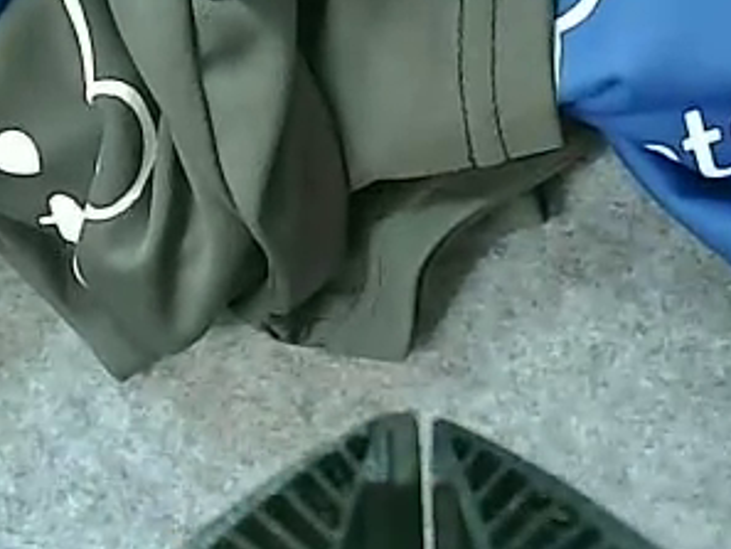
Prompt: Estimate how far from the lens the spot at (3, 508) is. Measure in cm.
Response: 29.9 cm

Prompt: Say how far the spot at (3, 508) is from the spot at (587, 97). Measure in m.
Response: 0.187 m

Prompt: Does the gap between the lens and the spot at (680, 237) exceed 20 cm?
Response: yes

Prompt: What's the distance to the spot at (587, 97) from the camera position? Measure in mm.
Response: 210 mm

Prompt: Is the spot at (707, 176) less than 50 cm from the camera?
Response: yes

